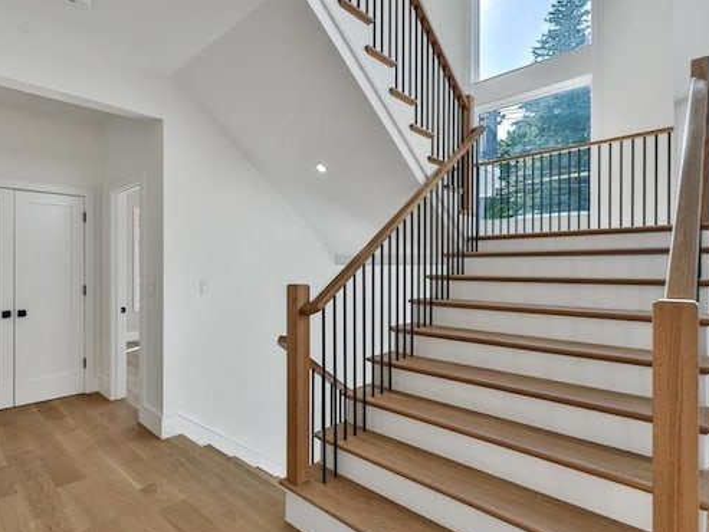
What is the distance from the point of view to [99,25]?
257cm

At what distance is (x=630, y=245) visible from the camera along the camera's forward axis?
9.71 ft

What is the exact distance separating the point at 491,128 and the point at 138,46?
4.17m

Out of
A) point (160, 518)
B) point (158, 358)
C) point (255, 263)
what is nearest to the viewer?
point (160, 518)

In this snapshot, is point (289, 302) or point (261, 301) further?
point (261, 301)

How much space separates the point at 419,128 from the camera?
314 cm

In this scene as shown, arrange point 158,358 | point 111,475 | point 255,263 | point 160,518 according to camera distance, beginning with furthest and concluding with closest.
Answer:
point 255,263, point 158,358, point 111,475, point 160,518

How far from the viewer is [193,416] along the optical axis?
3.38 meters

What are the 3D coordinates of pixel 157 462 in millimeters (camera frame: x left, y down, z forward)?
(1332, 1317, 2776)

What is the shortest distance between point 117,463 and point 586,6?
610cm

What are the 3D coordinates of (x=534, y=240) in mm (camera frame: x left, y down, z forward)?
(-1333, -193, 3349)

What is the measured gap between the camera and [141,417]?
3403mm

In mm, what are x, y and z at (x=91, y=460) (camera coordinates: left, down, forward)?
(1780, 1312, 2742)

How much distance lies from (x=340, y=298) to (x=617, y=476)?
2807 mm

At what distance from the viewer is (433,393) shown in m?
2.54

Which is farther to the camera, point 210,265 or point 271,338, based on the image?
point 271,338

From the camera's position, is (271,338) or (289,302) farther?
(271,338)

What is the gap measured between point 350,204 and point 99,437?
2739mm

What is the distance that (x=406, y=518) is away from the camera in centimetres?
199

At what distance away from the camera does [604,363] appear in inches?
87.3

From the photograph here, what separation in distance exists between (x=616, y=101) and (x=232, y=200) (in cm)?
393

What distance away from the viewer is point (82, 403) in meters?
3.77

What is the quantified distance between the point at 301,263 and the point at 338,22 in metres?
2.42
